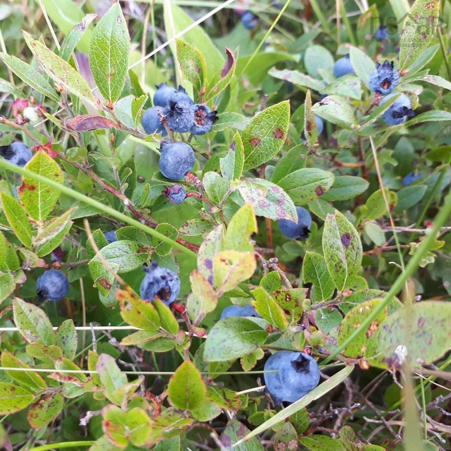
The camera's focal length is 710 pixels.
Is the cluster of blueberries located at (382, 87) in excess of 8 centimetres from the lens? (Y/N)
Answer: Y
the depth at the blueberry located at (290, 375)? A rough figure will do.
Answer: 13 centimetres
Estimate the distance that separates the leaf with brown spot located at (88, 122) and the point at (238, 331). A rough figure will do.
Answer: 5 centimetres
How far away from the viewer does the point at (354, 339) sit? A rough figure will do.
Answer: 12 centimetres
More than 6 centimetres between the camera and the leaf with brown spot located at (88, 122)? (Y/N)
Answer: Y
